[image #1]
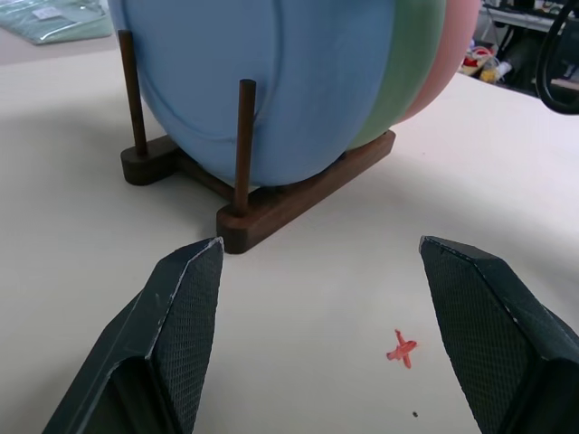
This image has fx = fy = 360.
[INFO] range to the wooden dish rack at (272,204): 22.9 cm
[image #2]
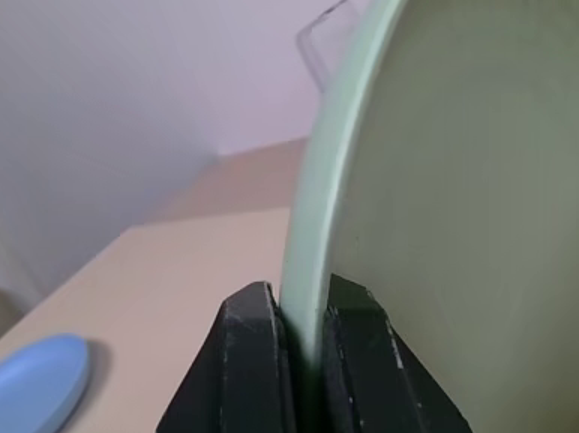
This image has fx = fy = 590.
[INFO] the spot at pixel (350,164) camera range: 7.7 cm
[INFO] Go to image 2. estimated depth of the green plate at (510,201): 15.3 cm
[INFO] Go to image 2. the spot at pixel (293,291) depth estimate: 7.7 cm
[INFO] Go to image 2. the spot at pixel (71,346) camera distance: 56.9 cm
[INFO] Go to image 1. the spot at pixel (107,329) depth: 6.4 cm
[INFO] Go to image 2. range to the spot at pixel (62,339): 58.6 cm
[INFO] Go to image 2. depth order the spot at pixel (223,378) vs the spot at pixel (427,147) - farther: The spot at pixel (427,147)
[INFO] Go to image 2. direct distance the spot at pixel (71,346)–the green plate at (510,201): 51.5 cm
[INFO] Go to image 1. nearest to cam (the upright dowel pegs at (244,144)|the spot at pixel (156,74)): The upright dowel pegs at (244,144)
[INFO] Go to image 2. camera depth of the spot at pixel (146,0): 84.0 cm
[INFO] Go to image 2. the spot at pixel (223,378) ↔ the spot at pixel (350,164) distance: 3.1 cm
